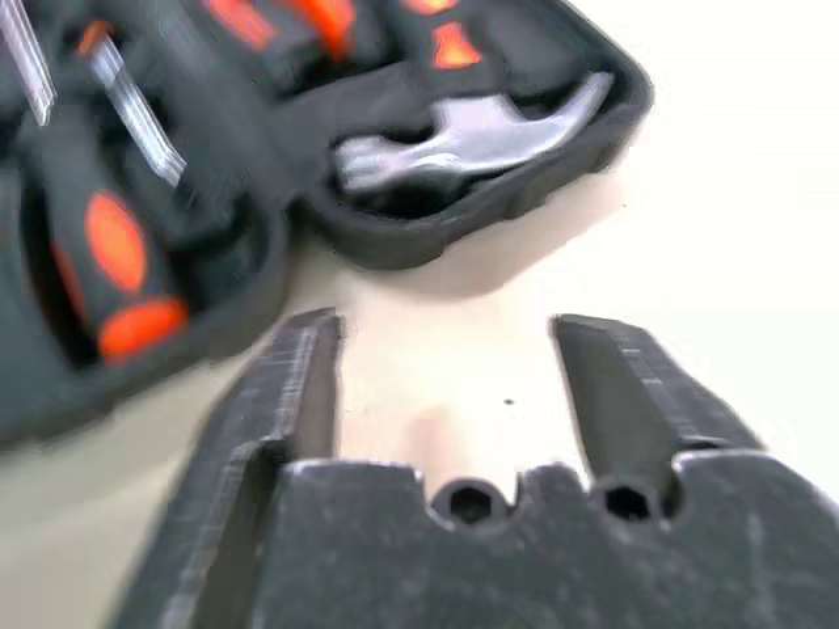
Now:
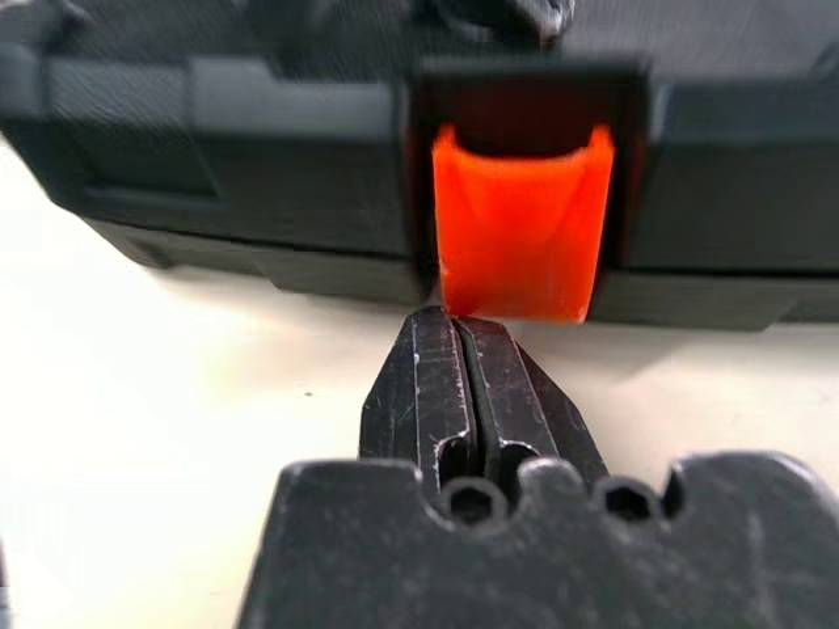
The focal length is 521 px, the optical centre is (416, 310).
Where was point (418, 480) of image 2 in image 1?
on the gripper
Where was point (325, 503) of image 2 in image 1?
on the gripper
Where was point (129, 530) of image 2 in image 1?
out of view
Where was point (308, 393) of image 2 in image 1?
out of view
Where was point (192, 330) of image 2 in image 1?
out of view
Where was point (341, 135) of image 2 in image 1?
out of view
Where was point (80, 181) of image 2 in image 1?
out of view
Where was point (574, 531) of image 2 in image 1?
on the gripper
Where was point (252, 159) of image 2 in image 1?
out of view
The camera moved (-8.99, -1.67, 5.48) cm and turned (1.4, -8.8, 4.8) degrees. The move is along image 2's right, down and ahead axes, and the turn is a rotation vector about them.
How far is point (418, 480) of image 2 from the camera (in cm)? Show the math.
In image 1: it moves with the camera, so can't triangulate
Depth by eye: about 5.4 cm
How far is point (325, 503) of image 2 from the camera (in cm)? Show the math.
In image 1: it moves with the camera, so can't triangulate
Depth by eye: about 5.0 cm
